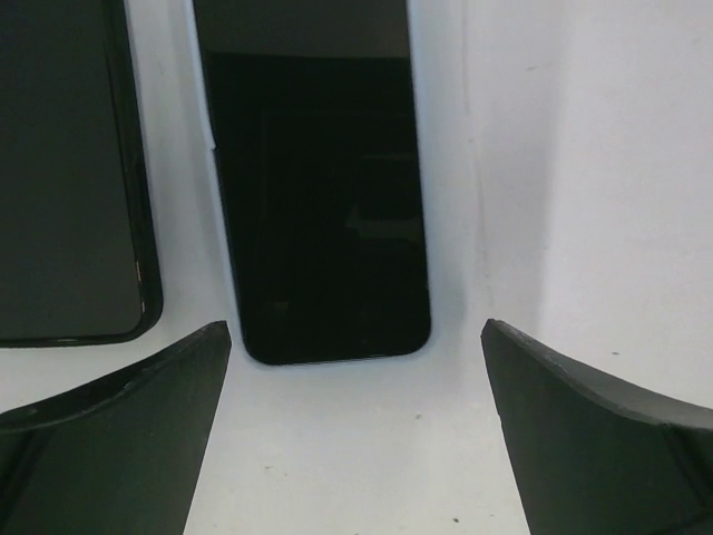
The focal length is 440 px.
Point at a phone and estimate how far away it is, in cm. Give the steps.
Pixel: (319, 178)
Endpoints: (219, 184), (418, 167)
Size in pixels = sqrt((418 - 219)**2 + (184 - 167)**2) = 200 px
Physical size ~ 6.9 cm
Depth = focal length * physical size / size in pixels = 440 * 6.9 / 200 = 15.2 cm
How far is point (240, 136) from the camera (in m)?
0.15
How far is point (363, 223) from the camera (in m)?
0.15
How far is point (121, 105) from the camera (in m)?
0.15
